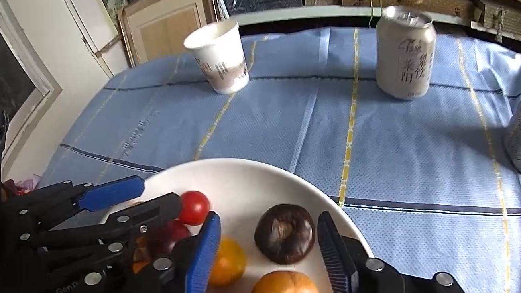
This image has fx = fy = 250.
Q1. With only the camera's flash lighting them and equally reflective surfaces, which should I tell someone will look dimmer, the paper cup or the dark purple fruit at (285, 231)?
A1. The paper cup.

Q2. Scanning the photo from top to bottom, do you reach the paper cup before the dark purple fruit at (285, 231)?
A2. Yes.

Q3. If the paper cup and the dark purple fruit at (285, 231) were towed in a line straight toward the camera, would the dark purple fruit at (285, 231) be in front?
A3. Yes.

